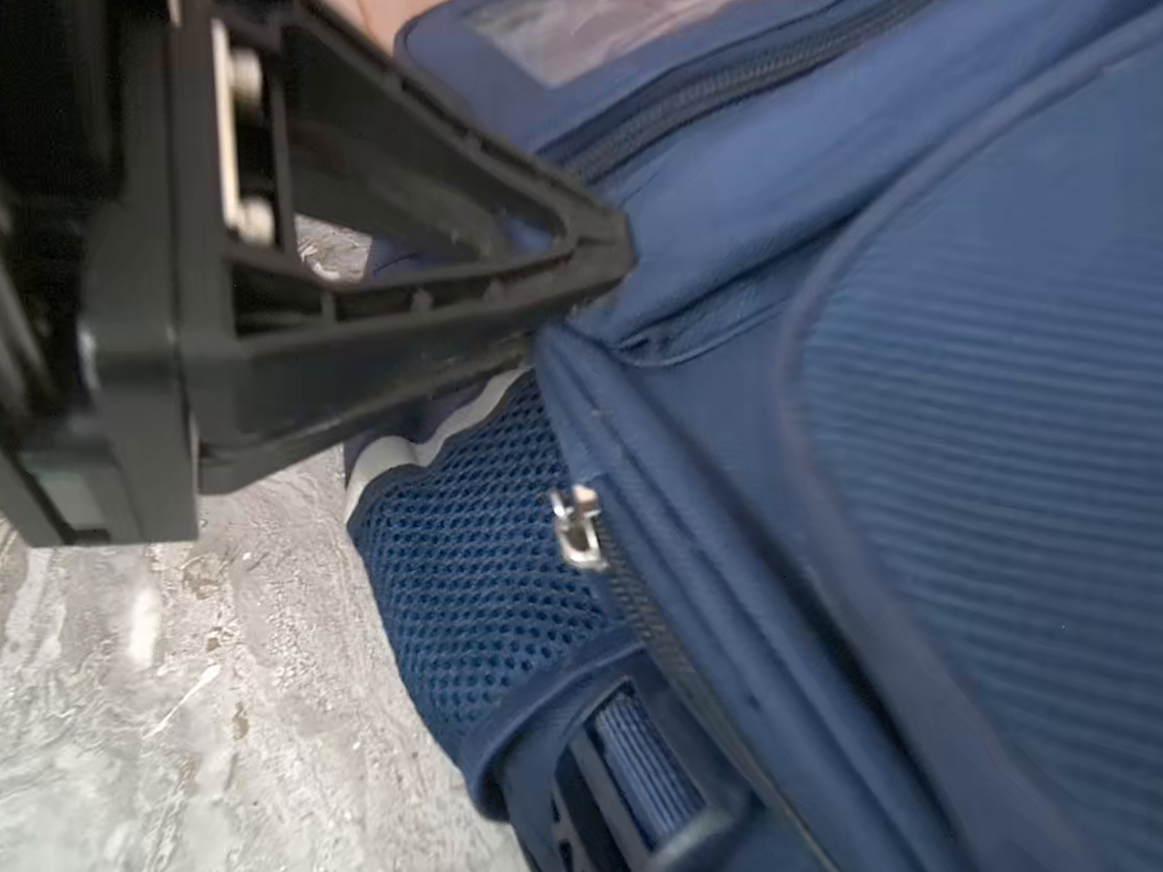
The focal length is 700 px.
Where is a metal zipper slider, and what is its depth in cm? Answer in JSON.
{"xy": [579, 510], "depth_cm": 11.2}
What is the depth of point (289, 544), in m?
0.261
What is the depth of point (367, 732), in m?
0.212
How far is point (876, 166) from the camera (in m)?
0.130
